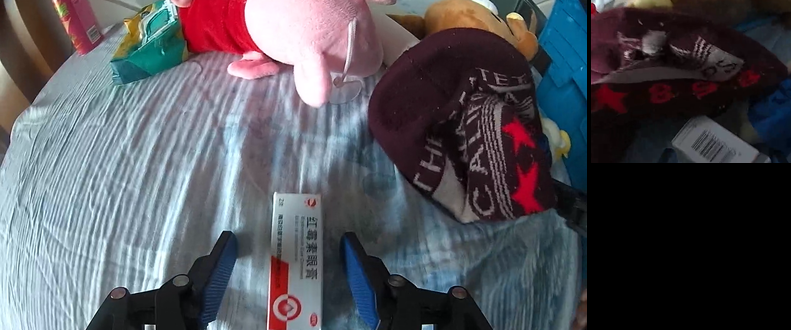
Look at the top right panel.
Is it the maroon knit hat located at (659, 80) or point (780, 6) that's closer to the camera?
The maroon knit hat located at (659, 80).
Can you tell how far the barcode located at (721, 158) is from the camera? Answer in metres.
0.107 metres.
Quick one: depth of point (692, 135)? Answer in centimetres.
12.3 centimetres.
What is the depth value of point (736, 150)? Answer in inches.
4.2 inches.
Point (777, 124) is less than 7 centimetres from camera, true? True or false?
False.
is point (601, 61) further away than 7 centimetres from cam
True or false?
True.
